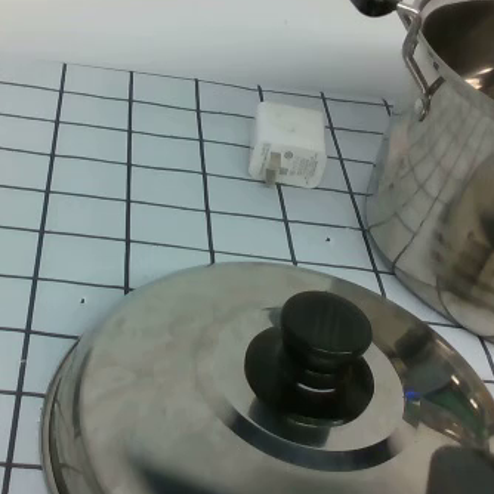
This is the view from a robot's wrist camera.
The white plug adapter at pixel 290,145 width? Answer: 49mm
What's the depth of the white plug adapter at pixel 290,145 in this frame? Answer: 581mm
